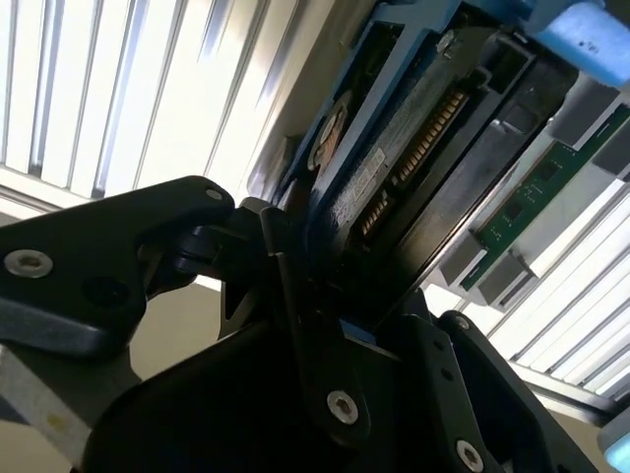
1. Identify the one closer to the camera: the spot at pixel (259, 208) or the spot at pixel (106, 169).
the spot at pixel (259, 208)
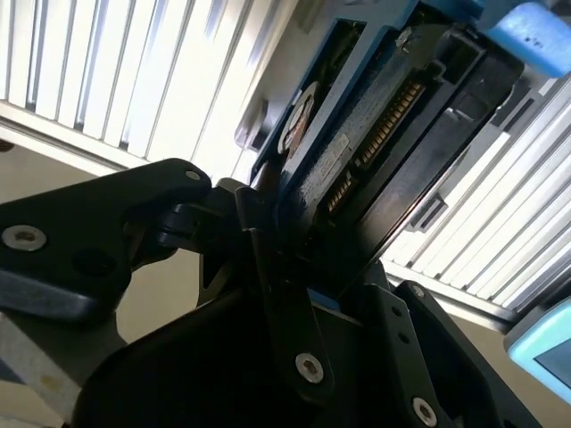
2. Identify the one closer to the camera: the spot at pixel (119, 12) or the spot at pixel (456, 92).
the spot at pixel (456, 92)
